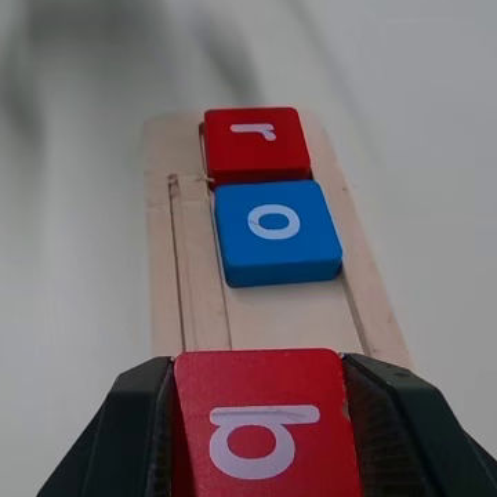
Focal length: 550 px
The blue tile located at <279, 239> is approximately 1.1 inches in width.
